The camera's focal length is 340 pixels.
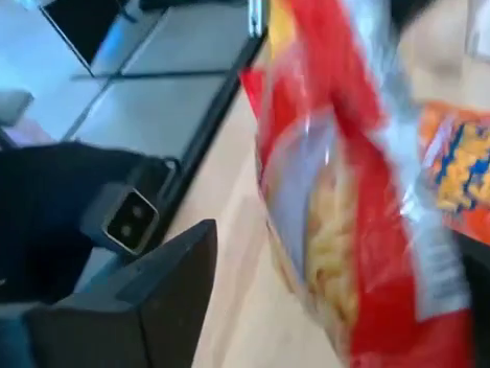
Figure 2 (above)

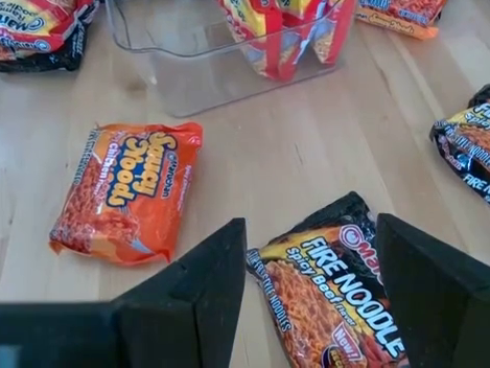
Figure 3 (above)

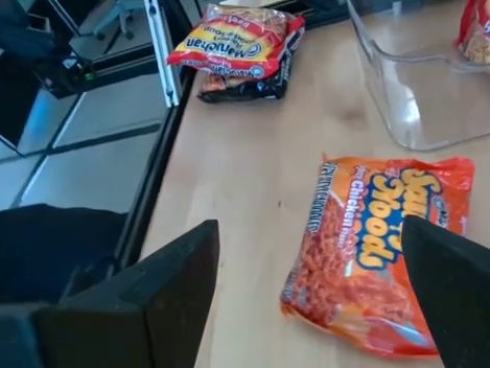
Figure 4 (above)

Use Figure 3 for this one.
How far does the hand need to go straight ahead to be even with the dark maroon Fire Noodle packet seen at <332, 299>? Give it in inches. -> 4.2 inches
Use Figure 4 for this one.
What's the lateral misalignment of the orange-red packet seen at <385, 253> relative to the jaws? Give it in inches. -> right 2.5 inches
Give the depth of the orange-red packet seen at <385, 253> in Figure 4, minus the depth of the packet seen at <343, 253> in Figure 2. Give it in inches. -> 5.9 inches
